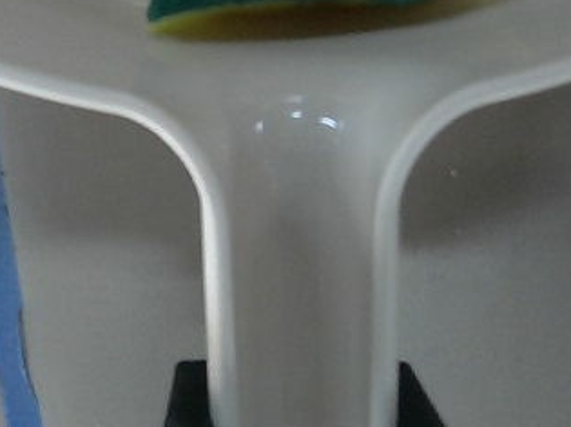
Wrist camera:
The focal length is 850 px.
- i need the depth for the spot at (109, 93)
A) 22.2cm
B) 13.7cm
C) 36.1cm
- B)
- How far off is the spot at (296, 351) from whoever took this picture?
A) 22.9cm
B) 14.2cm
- B)
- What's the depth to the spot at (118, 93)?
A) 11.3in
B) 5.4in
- B)
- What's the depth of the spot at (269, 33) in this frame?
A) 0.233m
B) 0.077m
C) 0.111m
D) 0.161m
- D)
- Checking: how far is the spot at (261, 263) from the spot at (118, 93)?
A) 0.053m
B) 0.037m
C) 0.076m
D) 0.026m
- B)
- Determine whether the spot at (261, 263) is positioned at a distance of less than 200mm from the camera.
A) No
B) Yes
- B)
